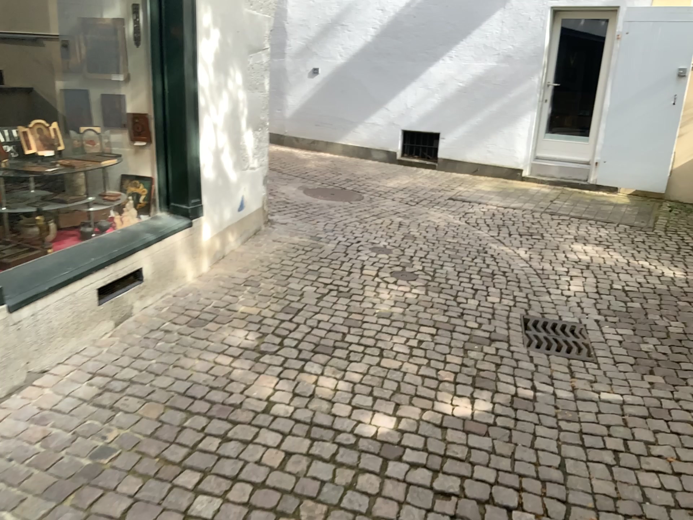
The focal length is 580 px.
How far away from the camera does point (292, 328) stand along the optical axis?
3344mm

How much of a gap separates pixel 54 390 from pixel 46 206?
1.20m

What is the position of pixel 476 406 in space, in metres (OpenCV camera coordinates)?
(0.63, 0.67, 2.69)

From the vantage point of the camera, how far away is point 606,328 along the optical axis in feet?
12.2

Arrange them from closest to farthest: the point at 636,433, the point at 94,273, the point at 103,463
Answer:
the point at 103,463 < the point at 636,433 < the point at 94,273

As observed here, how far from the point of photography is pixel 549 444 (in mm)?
2439

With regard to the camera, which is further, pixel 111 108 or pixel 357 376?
pixel 111 108

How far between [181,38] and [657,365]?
11.0ft

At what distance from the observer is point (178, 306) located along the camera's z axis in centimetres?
347

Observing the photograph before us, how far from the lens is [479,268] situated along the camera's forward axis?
4707 mm

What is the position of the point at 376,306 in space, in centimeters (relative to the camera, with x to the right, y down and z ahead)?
(23, 30, 377)

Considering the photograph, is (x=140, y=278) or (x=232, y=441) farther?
(x=140, y=278)

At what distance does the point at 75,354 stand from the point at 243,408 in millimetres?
929

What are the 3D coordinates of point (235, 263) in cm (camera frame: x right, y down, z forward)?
(-78, 2, 430)

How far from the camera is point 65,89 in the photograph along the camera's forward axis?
368cm

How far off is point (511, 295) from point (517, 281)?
33 centimetres

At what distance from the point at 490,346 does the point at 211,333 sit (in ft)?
5.17

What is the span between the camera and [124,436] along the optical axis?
2234mm

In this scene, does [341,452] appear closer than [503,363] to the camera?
Yes

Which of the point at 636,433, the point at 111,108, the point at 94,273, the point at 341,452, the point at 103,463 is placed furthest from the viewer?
the point at 111,108

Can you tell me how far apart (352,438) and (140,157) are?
7.72 feet

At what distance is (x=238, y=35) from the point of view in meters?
4.23

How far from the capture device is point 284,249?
4.70m
